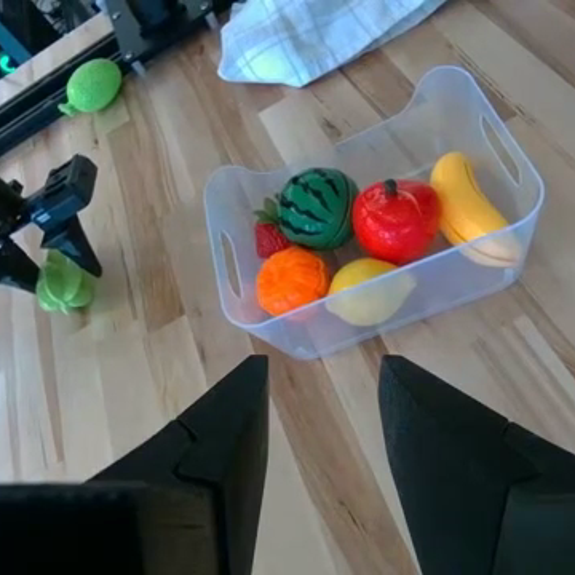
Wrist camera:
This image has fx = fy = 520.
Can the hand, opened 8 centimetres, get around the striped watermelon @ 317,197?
Yes
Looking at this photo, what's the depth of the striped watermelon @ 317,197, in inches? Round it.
Around 14 inches
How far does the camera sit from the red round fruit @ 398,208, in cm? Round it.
Around 33 centimetres
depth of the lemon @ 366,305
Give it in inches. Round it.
Around 12 inches
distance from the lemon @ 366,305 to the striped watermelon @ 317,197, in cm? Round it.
Around 9 centimetres
